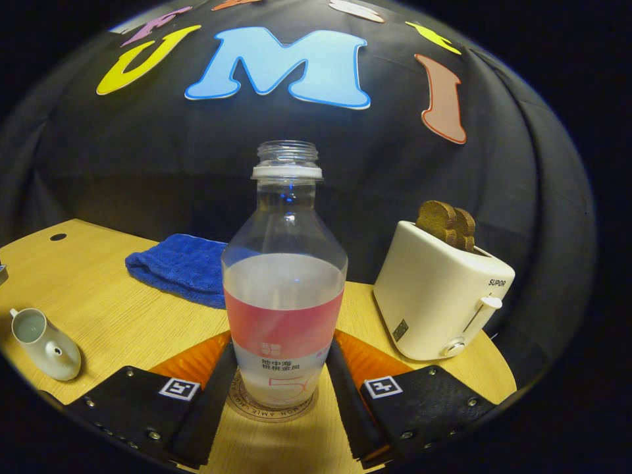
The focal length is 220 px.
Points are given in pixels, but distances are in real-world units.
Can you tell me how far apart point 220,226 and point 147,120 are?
0.992 feet

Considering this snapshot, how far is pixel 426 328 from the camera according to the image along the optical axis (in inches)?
7.10

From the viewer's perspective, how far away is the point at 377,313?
0.987 feet

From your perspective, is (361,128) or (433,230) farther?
(361,128)

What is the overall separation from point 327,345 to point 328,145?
1.034ft

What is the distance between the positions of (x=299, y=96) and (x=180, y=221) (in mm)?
335

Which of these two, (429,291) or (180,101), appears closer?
(429,291)

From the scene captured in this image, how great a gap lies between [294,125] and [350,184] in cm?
14.2

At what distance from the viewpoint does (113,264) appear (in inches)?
8.82

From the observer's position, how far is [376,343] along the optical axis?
0.227 metres

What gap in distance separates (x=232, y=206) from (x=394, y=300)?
0.301 meters

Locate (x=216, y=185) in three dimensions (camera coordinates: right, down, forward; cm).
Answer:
(-16.1, -9.8, 31.2)

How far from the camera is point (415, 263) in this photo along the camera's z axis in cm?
23.9

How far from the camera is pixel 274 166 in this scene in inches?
2.71

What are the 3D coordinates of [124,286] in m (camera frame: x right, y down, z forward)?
(-0.262, 0.079, 0.192)

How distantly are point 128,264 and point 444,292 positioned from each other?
0.399 m

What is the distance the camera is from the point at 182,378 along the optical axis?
5.9 centimetres

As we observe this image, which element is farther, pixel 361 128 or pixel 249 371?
pixel 361 128

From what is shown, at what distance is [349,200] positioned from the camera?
344 mm

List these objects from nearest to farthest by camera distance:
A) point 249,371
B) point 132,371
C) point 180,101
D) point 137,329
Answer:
point 132,371 < point 249,371 < point 137,329 < point 180,101

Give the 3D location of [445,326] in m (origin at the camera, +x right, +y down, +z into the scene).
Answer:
(0.138, 0.099, 0.167)

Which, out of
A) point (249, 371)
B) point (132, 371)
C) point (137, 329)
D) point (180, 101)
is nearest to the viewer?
point (132, 371)

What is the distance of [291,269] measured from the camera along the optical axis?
0.070 metres
